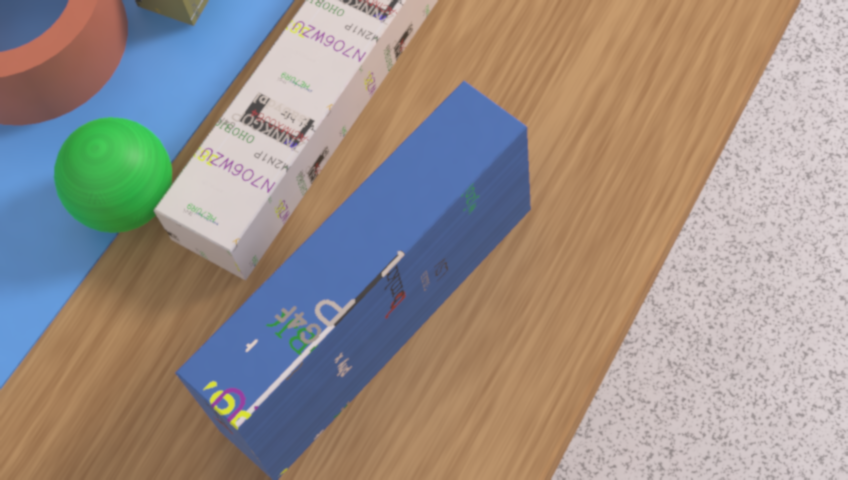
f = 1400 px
Find the distance between the box at <364, 281> and the ball at <112, 174>. Use centimetres. roughly 14.8 cm
How far would I have to move to get from the spot at <107, 79> to the spot at <489, 152> in a straight line? Use centimetres. roughly 24.1 cm
How far does the box at <364, 281> lie from the point of view of this shot? Use centimetres. roughly 59.2 cm
What's the length of the vector from the spot at <725, 122> to the spot at <381, 413>? Use centimetres. roughly 22.6 cm
the depth at the ball at <112, 174>? Use centimetres. roughly 66.1 cm
